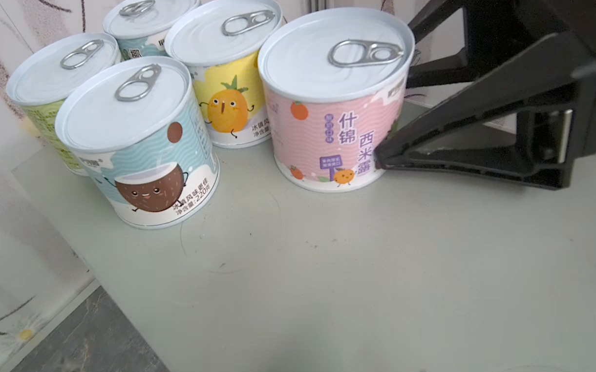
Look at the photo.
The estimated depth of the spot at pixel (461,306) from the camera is 15.1 centimeters.
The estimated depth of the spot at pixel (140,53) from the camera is 21.9 centimeters.
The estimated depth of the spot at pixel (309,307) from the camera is 15.3 centimeters.
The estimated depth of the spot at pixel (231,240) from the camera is 17.8 centimeters.
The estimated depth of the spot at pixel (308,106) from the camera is 15.2 centimeters.
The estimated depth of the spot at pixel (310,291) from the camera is 15.8 centimeters.
